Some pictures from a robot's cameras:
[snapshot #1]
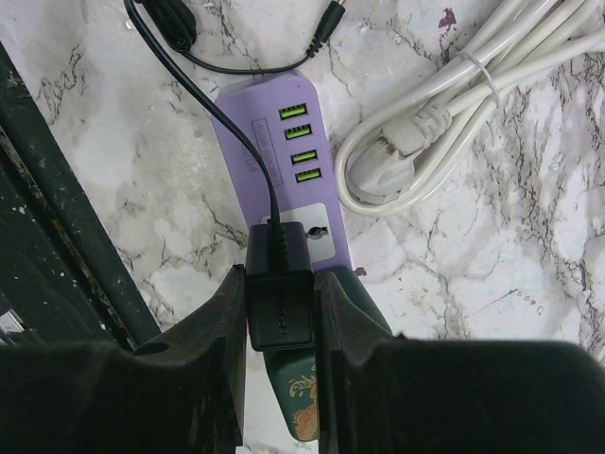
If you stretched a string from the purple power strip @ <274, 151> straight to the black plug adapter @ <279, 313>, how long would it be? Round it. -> 8 centimetres
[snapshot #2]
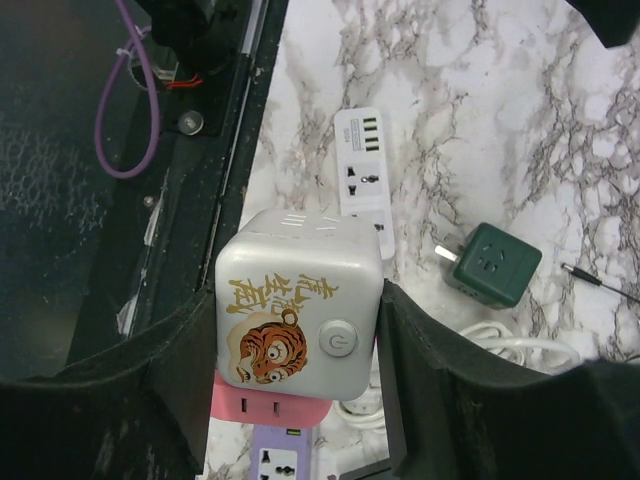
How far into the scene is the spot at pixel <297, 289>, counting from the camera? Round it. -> 13 centimetres
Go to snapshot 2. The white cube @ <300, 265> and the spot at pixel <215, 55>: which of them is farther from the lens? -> The spot at pixel <215, 55>
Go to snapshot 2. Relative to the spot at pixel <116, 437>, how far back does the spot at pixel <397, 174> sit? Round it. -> 35 centimetres
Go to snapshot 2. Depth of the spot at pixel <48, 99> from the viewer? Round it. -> 48 centimetres
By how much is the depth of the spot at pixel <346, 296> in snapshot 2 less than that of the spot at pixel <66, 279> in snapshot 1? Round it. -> 10 centimetres
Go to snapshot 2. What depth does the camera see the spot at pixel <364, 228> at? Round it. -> 16 centimetres
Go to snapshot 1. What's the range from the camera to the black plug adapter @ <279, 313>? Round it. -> 14 centimetres
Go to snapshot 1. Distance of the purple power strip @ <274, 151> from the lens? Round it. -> 17 centimetres
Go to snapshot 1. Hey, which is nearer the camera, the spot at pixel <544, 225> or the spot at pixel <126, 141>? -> The spot at pixel <126, 141>
